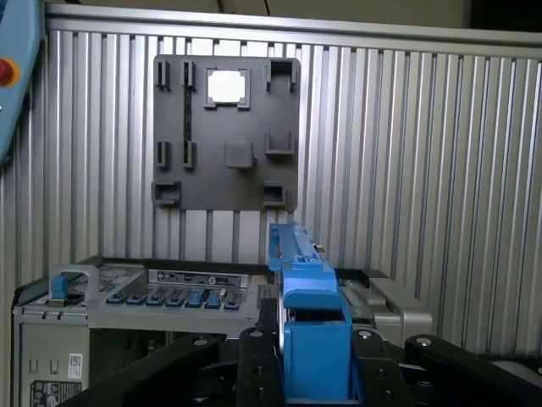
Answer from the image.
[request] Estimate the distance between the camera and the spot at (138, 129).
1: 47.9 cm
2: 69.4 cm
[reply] 1: 47.9 cm
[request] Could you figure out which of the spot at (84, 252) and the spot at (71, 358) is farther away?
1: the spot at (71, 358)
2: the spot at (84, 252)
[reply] 2: the spot at (84, 252)
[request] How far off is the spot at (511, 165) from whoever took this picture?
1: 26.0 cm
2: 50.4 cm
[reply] 2: 50.4 cm
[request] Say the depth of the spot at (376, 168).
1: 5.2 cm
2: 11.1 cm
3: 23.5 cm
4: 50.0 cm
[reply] 4: 50.0 cm
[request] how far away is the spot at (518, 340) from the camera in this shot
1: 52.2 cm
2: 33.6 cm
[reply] 1: 52.2 cm
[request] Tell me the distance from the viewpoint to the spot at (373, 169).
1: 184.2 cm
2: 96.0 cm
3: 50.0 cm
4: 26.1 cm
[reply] 3: 50.0 cm
